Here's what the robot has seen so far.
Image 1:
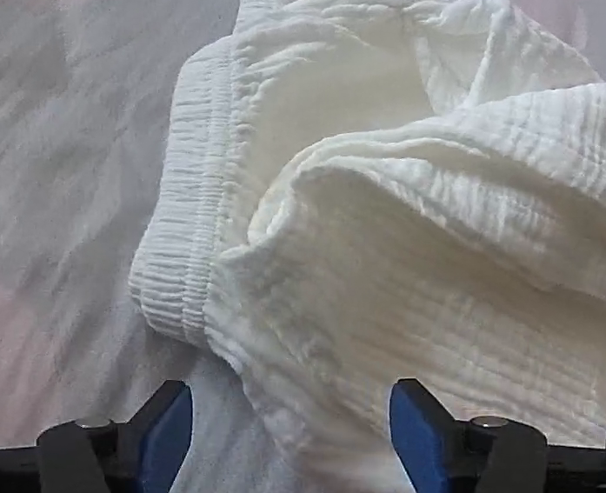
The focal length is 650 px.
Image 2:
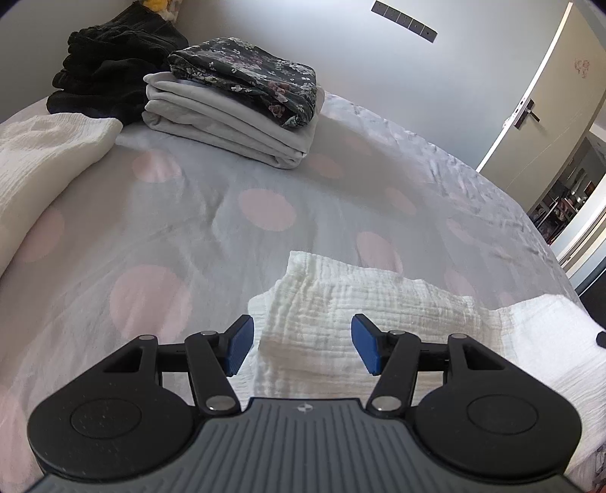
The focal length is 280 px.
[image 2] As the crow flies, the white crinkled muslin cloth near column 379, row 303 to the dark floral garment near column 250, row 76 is 0.328 m.
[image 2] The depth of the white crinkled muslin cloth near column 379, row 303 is 0.217 m.
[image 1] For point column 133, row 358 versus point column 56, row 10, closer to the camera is point column 133, row 358.
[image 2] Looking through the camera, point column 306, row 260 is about 0.228 m away.
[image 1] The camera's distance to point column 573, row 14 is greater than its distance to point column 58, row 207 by 0.151 m.
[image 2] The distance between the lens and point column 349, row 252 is 0.338 m.
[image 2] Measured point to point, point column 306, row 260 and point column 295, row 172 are 0.225 m apart.
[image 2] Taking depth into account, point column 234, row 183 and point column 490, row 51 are 2.050 m apart.
